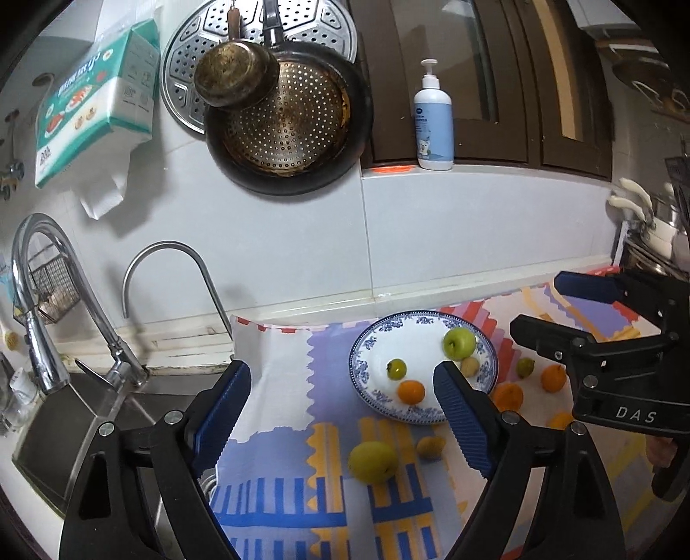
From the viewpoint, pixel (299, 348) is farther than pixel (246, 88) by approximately two hundred seventeen millimetres.
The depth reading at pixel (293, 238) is three hundred eighty-four millimetres.
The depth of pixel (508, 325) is three hundred ninety-two millimetres.
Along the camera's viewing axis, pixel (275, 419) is three hundred ten millimetres out.
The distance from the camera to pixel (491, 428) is sixty-four millimetres.
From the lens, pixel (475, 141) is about three hundred seventy-seven millimetres away.
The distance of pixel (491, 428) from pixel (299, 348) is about three hundred eighty millimetres.
